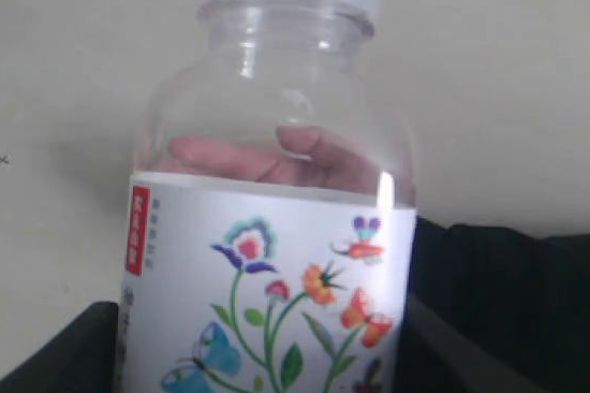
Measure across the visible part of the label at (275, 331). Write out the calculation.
Real size ≈ 5.2 cm
Edges: (121, 319), (396, 342)
Apparent size = √((396 - 121)² + (342 - 319)²) = 276 px
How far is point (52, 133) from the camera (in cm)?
40.0
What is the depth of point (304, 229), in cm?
8.7
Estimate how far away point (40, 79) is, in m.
0.40
